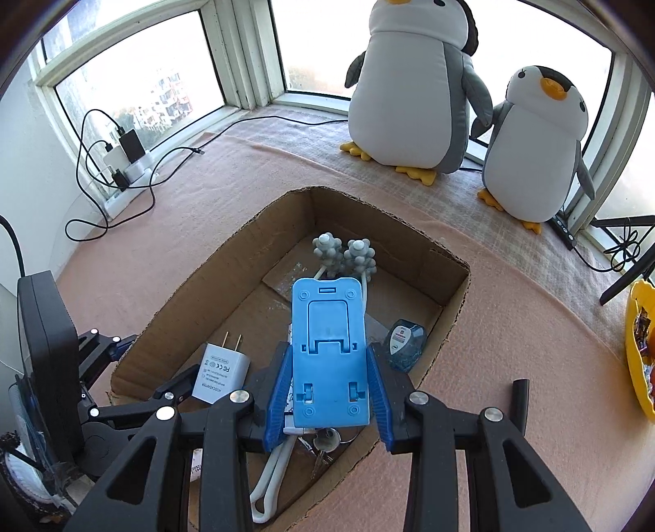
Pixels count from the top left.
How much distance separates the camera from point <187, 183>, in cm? 36.0 centimetres.
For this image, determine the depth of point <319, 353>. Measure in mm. 117 millimetres.
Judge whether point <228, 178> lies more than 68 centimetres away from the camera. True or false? False.
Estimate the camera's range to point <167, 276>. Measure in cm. 26.3 centimetres.
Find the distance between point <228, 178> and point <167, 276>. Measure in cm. 18.0 centimetres.
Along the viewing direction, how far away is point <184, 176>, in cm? 37.3 centimetres.
